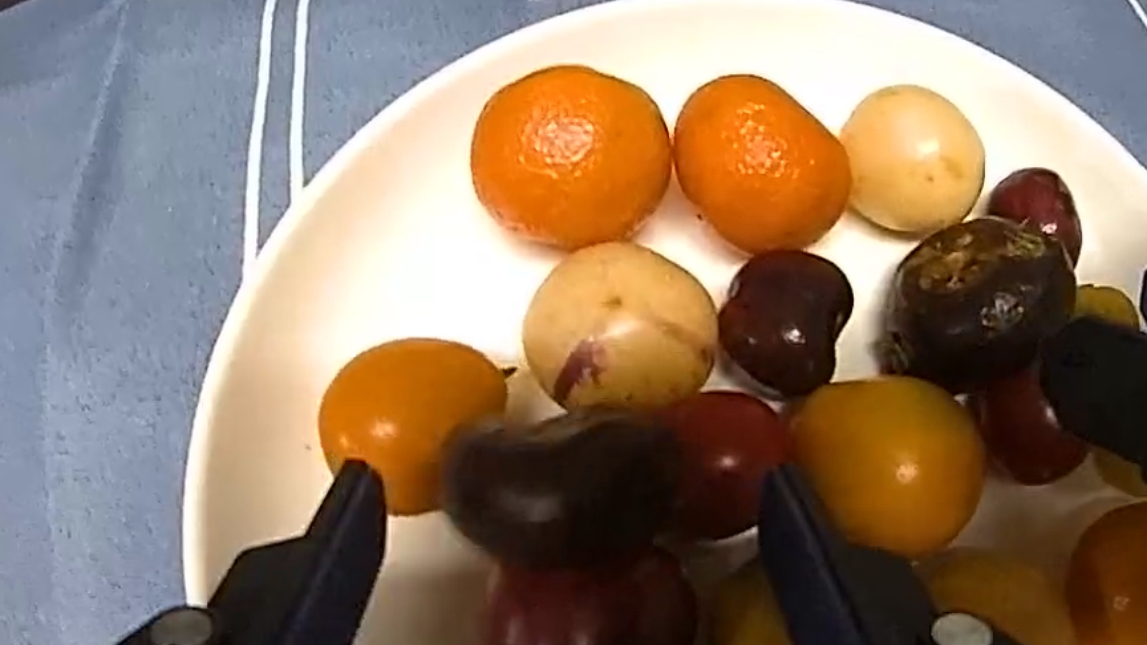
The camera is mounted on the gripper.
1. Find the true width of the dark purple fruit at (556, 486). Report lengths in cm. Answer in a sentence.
The true width of the dark purple fruit at (556, 486) is 2.4 cm.
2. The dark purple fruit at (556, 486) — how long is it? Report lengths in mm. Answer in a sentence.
In real life, the dark purple fruit at (556, 486) is about 38 mm long.
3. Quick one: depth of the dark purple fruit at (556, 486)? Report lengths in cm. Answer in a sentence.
Looking through the camera, the dark purple fruit at (556, 486) is about 11.9 cm away.
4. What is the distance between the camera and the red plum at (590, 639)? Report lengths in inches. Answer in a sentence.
The range from the camera to the red plum at (590, 639) is 4.9 in.
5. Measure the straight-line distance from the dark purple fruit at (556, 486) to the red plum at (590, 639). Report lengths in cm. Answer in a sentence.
The segment joining the dark purple fruit at (556, 486) and the red plum at (590, 639) has a length of 3.0 cm.
